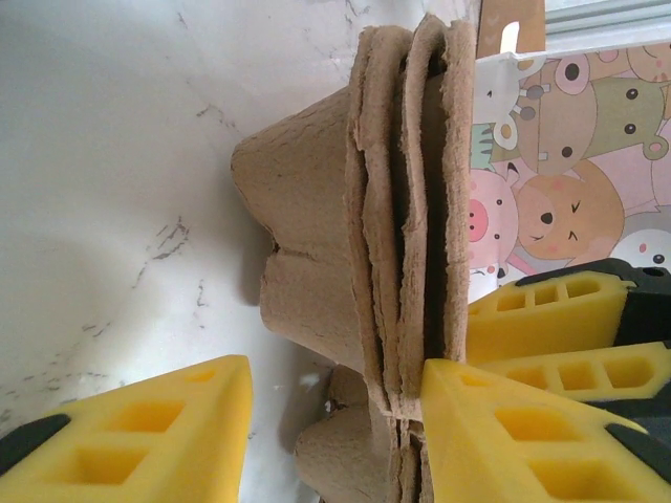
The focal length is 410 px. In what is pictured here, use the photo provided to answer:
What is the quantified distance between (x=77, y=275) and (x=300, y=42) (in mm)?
113

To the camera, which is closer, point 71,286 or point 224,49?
point 71,286

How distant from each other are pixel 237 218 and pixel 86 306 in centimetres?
5.1

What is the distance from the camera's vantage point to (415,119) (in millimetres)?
75

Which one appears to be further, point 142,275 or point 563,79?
point 563,79

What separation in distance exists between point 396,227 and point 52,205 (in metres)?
0.068

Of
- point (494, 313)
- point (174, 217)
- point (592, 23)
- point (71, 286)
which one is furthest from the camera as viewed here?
point (592, 23)

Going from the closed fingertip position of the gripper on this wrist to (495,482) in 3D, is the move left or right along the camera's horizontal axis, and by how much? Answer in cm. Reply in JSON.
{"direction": "right", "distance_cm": 2.0}

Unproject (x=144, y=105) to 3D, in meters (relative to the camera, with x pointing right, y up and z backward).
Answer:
(-0.045, 0.034, -0.097)

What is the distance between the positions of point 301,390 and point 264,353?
1.35 inches

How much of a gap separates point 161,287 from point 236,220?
33 mm

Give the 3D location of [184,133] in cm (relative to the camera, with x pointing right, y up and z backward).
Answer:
(-4.0, 3.1, -10.8)

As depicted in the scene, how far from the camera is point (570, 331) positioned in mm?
136

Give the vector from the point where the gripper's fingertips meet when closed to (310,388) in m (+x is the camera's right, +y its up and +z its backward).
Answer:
(-0.011, -0.030, -0.081)

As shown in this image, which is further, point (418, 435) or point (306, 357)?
point (306, 357)

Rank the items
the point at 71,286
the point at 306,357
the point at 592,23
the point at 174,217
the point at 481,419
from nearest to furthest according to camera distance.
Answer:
the point at 481,419 < the point at 71,286 < the point at 174,217 < the point at 306,357 < the point at 592,23

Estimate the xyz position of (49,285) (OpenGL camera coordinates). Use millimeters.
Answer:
(-57, -7, -82)

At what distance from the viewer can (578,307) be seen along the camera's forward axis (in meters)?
0.133

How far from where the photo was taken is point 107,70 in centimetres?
8.8

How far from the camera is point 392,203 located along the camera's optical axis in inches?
3.08

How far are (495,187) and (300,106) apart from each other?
160 mm

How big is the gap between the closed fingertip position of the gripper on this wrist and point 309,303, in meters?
0.024

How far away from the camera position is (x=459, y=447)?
6.8 centimetres

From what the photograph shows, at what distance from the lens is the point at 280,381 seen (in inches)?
6.15

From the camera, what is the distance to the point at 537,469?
0.186 ft

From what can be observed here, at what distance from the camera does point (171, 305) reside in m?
0.109

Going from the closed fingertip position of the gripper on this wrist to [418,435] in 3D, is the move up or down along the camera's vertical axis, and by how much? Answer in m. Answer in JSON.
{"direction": "down", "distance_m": 0.018}
